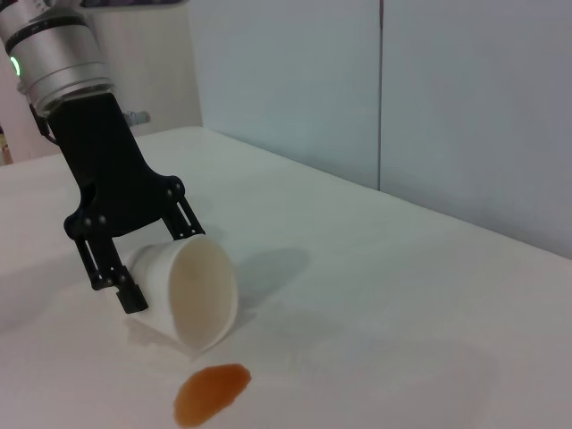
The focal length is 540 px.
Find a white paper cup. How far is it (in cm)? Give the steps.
Location: (184, 290)
Edges: (174, 242), (191, 354)
Apparent size = √((191 - 174)² + (354 - 242)²) = 113 px
True size ≈ 8.2 cm
Depth = focal length · true size / apparent size = 540 · 8.2 / 113 = 39.2 cm
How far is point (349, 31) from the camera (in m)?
0.589
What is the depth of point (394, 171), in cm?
60.4
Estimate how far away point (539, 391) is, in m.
0.332
